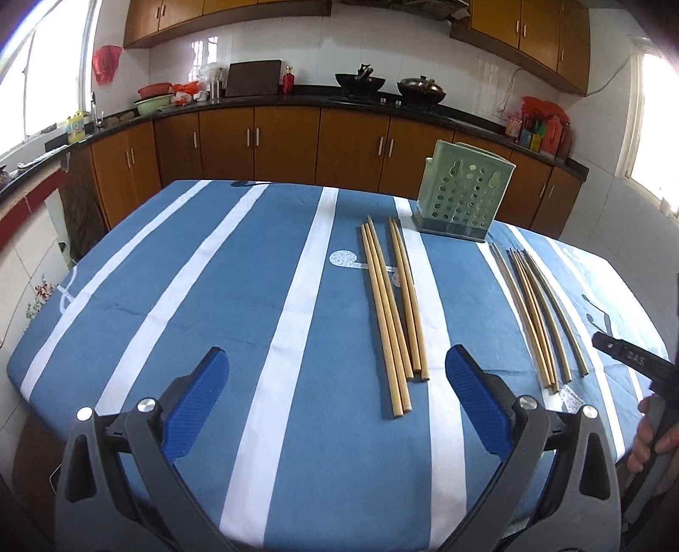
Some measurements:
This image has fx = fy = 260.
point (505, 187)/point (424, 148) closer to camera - Point (505, 187)
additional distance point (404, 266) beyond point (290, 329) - 8.1 centimeters
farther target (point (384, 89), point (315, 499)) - Point (384, 89)
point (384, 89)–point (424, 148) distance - 67.7 centimeters
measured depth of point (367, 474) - 13.2 centimeters
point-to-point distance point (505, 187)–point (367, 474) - 39.7 centimeters
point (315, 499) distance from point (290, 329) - 13.9 centimeters
